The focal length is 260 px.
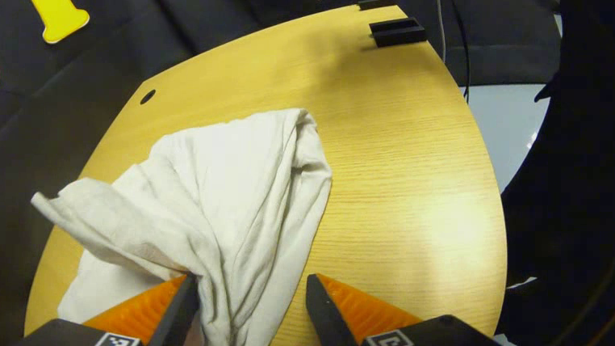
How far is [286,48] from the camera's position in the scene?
1.167 feet

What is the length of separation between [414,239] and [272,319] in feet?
0.30

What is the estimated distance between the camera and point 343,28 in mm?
327

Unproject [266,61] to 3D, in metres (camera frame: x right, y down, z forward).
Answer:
(-0.054, -0.189, 0.351)

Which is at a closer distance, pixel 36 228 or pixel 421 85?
pixel 421 85

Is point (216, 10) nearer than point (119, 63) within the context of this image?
No

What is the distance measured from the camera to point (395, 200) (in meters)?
0.15

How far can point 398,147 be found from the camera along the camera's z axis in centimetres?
17.6

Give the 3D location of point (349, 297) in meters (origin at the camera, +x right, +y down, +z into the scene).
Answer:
(0.021, 0.059, 0.099)

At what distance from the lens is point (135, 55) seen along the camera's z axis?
1.698 feet

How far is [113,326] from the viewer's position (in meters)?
0.06

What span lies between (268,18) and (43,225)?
918mm

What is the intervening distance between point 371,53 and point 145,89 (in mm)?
535

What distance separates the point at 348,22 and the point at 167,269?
1.375ft

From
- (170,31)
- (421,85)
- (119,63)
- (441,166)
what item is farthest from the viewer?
(170,31)

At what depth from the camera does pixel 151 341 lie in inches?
2.13

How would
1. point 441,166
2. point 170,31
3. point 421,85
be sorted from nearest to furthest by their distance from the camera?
1. point 441,166
2. point 421,85
3. point 170,31

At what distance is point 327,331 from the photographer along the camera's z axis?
0.270ft

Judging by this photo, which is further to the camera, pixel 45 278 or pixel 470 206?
pixel 45 278

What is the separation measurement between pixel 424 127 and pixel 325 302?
15.0 cm

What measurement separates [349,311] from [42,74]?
60.7 cm

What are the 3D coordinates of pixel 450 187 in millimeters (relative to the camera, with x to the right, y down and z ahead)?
(91, 11, 145)

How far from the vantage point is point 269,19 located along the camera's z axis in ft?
2.39
